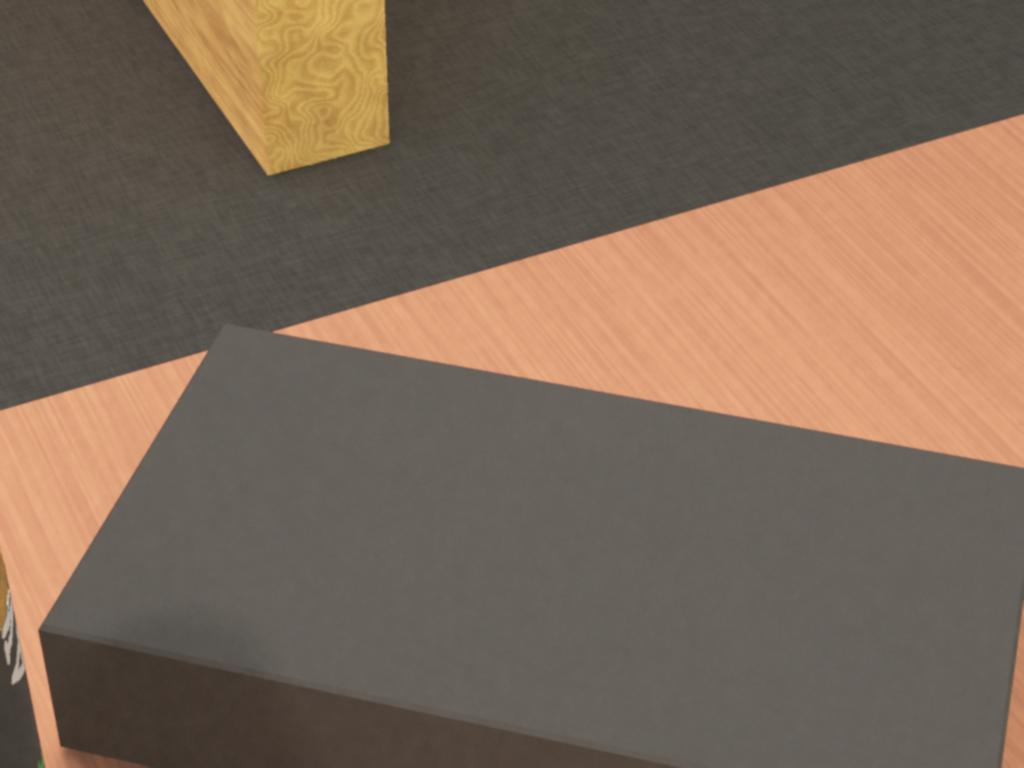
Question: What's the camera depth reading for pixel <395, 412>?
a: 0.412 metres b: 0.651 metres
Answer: a

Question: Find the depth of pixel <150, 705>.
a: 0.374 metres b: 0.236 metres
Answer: a

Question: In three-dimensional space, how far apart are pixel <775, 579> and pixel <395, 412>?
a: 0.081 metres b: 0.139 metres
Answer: a

